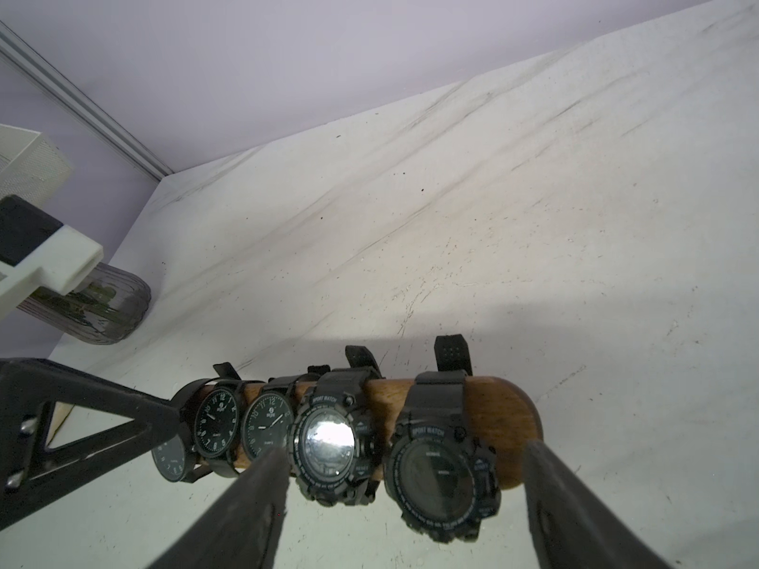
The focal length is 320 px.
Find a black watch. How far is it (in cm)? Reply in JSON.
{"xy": [440, 465], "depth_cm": 14.1}
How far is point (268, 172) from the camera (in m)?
0.539
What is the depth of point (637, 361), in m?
0.218
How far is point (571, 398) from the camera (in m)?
0.222
